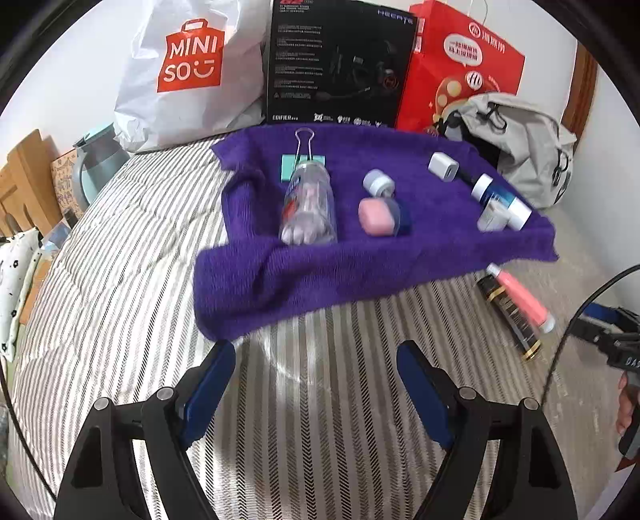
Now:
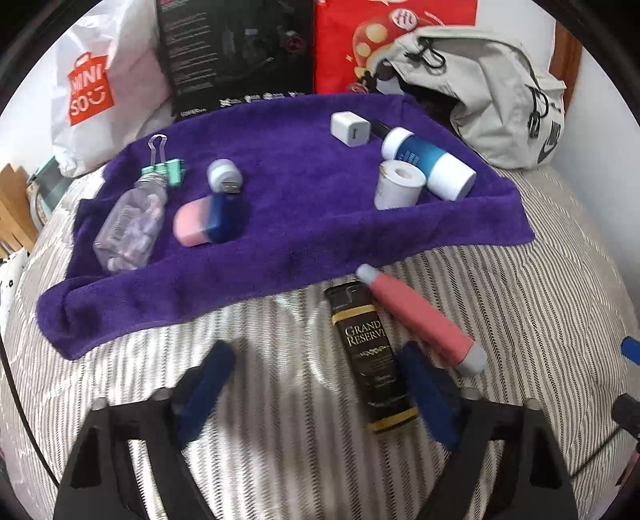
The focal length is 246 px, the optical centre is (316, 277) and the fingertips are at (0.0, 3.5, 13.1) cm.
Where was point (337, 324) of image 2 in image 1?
[493, 300]
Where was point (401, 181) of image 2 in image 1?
[502, 214]
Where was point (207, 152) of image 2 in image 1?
[332, 159]
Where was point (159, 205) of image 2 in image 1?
[328, 193]
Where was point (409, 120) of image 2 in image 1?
[476, 166]
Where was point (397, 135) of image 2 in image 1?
[485, 180]
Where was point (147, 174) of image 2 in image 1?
[308, 162]
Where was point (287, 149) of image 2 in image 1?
[402, 173]
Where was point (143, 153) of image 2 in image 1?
[262, 142]
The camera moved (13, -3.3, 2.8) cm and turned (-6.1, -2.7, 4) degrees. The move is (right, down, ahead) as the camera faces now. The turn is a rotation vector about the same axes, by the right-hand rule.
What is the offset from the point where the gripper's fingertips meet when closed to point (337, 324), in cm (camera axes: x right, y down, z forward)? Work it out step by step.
Match in image 1: (493, 300)
Lens distortion: too large to triangulate
Estimated depth: about 11.9 cm
Right of the camera = (x - centre x) * depth / focal length = (337 - 316) * 11.9 / 246 = 1.0 cm
Down from the camera = (y - centre y) * depth / focal length = (324 - 277) * 11.9 / 246 = 2.3 cm
Offset = (right, down, depth) - fingertips = (1.0, 2.3, 11.9) - (0.0, 3.5, 13.1) = (1.0, -1.2, -1.2) cm
Between the fingers? maybe
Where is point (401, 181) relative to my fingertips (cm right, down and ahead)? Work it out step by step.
Match in image 1: (502, 214)
Lens distortion: too large to triangulate
Estimated depth: about 13.6 cm
Right of the camera: about 5.2 cm
Down from the camera: about -5.9 cm
Offset = (right, down, depth) - fingertips = (5.2, -5.9, 13.6) - (0.0, 3.5, 13.1) = (5.2, -9.4, 0.5) cm
Between the fingers? no
